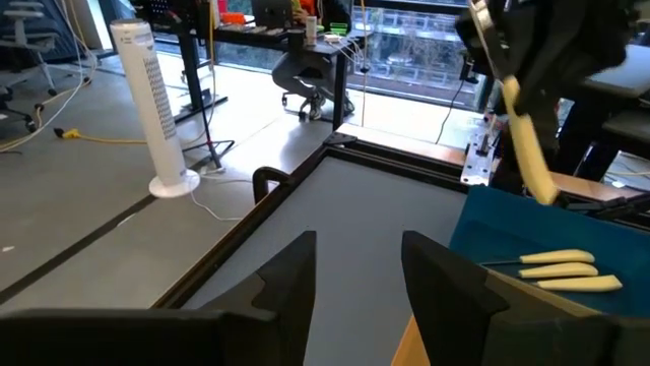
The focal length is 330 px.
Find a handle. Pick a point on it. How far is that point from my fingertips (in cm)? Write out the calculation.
Where the fingertips would meet: at (358, 244), depth ≈ 11.0 cm
Handle: at (567, 269), depth ≈ 45.7 cm
Forward = object depth − fingertip depth = 45.7 − 11.0 = 34.7 cm
Right of the fingertips ≈ 32.6 cm
Down from the fingertips ≈ 9.8 cm
Straight-line distance = √(forward² + right² + down²) = √(34.7² + 32.6² + 9.8²) = 48.6 cm
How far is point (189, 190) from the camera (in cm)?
196.7
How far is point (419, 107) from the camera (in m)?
3.086
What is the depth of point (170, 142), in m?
1.817
